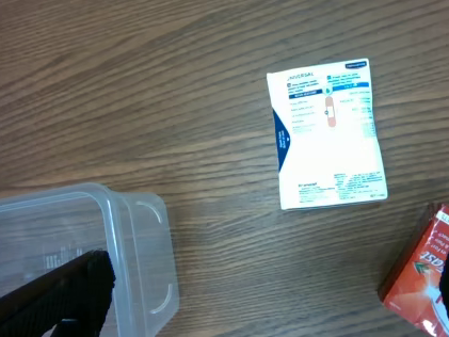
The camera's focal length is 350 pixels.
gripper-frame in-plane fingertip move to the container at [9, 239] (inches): left: 10.3, then down: 6.2
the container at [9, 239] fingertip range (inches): 14.3
